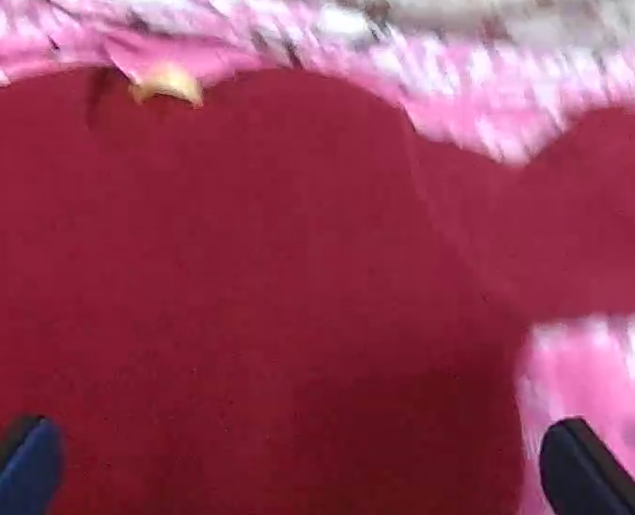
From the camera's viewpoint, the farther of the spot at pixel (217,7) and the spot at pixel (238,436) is the spot at pixel (217,7).
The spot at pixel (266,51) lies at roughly 38 centimeters from the camera.
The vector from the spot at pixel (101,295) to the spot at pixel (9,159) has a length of 13 centimeters.
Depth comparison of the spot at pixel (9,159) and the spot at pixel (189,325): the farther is the spot at pixel (9,159).
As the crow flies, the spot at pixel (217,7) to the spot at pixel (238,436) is 30 centimeters.
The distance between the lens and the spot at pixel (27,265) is 23 centimeters.
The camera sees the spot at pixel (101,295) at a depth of 22 centimeters.
